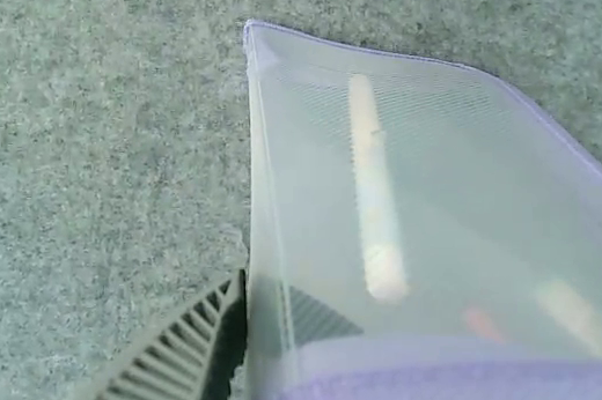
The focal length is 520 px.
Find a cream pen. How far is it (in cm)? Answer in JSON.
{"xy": [374, 191], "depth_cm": 24.2}
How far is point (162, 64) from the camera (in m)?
0.262
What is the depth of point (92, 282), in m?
0.252
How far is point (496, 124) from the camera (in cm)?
25.2
